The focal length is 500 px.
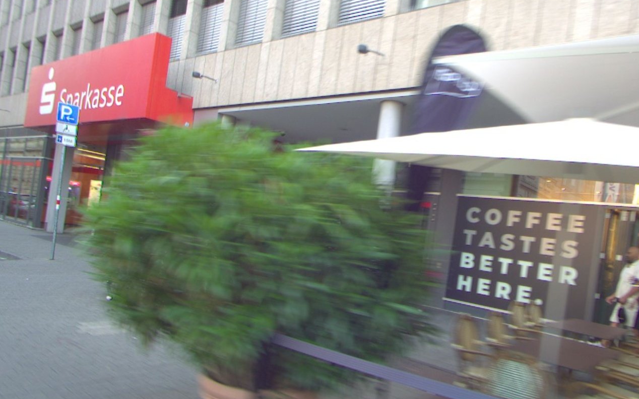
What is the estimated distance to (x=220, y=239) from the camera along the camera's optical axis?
2.24 meters

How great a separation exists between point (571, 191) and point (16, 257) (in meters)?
12.4

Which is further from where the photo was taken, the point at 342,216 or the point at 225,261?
the point at 342,216

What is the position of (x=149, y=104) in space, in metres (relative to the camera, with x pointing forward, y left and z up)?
(12.41, 3.99, 2.14)

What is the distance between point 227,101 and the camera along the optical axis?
1220cm

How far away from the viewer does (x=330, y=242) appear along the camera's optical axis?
7.86 feet

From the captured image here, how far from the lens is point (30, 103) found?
58.7 ft

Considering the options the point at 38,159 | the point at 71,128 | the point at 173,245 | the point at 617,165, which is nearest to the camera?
the point at 617,165

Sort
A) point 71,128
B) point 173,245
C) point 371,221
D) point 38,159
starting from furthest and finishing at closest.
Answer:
point 38,159
point 71,128
point 371,221
point 173,245

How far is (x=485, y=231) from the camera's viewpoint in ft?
35.0

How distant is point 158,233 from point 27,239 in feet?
55.2

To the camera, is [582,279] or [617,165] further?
[582,279]

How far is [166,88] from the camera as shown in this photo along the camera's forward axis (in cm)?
1272

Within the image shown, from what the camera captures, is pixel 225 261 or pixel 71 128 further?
pixel 71 128

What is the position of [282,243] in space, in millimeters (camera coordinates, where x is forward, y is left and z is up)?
(2327, 167, -198)

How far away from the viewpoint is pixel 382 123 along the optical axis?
9.14 metres

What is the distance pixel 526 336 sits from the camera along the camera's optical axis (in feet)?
18.4

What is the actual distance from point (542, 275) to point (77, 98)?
527 inches

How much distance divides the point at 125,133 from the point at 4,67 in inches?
520

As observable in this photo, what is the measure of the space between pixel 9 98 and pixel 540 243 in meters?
23.2

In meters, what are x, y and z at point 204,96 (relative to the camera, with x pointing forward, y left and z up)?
(12.91, 2.84, 2.43)

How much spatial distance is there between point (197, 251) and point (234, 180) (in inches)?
15.1

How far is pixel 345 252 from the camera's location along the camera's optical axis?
7.83 feet
